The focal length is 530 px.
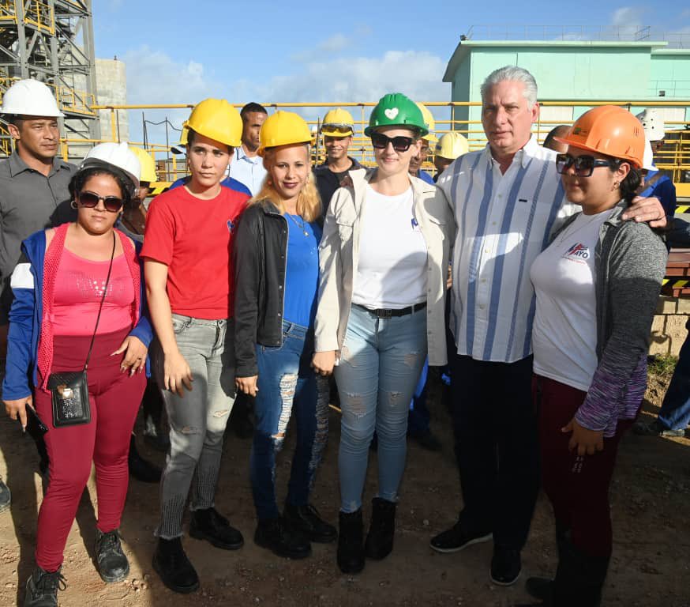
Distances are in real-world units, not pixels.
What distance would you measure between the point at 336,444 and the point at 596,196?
3077mm

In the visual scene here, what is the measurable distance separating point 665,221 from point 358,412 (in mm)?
1663

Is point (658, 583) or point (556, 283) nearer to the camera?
point (556, 283)

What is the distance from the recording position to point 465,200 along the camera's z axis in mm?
2734

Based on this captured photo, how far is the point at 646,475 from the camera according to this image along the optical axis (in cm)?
400

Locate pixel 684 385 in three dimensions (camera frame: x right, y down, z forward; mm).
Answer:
(2831, 681, 4414)

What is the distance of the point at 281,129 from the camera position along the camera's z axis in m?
2.65

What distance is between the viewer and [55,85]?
20453 mm

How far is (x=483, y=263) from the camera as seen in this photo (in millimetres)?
2619

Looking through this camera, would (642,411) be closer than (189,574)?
No

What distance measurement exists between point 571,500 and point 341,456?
1.20m

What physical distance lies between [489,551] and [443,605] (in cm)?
54

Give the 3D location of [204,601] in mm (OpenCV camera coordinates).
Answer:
(-732, 1545, 2754)

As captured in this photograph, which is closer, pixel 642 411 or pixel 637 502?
pixel 637 502

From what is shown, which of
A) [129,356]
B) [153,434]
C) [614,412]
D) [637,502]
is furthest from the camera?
[153,434]

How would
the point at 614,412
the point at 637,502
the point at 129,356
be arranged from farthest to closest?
the point at 637,502, the point at 129,356, the point at 614,412

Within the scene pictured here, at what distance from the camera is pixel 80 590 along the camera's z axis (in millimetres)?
2797

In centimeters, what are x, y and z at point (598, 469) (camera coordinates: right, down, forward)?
(103, 68, 216)

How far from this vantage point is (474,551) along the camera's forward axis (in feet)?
10.4

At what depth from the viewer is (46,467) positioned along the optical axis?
3.95 meters

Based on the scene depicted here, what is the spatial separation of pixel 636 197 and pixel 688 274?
11.1ft

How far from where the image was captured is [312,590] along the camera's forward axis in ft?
9.30

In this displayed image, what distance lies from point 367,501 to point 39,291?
2.48 m
